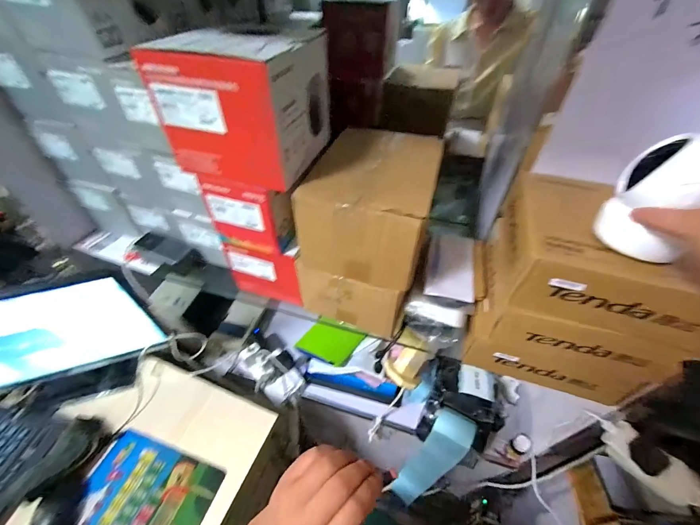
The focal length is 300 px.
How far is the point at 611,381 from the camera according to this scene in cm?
43.8

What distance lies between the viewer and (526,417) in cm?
75.6

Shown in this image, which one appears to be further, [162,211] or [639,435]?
[162,211]

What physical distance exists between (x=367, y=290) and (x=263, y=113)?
0.944 ft

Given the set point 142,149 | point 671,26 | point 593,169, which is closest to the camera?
point 671,26

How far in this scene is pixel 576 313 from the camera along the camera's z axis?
1.219 feet

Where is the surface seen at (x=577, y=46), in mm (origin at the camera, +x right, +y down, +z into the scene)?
(277, -263, 368)

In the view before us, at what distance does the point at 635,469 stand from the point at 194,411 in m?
0.796

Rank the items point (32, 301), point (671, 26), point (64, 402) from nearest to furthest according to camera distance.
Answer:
point (671, 26)
point (32, 301)
point (64, 402)

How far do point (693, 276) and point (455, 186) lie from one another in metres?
0.577

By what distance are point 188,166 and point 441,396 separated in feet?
2.253

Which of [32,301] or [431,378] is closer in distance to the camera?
[32,301]

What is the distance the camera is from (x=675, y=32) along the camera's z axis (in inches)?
12.80

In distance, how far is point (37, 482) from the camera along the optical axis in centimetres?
54.7

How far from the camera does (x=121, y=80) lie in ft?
1.439

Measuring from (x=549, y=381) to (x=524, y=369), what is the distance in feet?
0.150

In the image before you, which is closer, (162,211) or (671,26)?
(671,26)

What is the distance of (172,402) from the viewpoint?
683 millimetres

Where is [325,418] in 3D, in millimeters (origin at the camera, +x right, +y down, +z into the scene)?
(-81, 528, 1023)

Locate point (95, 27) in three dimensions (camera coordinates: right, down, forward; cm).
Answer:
(-34.1, -31.4, 40.4)

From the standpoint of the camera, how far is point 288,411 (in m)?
0.809

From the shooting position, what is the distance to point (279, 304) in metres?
1.030

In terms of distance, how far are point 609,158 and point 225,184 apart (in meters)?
0.525
